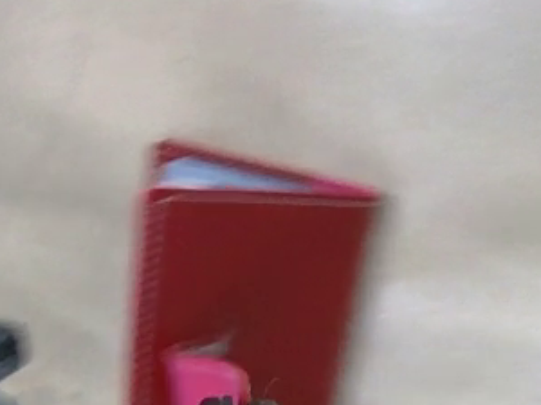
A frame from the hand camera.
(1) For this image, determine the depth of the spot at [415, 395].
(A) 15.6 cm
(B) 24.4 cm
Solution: (B) 24.4 cm
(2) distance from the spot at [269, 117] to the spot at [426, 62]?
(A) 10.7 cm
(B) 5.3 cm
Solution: (B) 5.3 cm
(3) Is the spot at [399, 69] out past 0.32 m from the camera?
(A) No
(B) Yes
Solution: (A) No
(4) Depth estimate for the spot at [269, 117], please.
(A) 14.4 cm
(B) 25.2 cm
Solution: (B) 25.2 cm
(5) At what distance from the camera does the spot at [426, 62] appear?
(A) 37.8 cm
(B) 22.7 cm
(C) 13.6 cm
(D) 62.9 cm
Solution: (B) 22.7 cm
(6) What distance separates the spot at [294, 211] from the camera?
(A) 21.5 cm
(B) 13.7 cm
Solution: (A) 21.5 cm
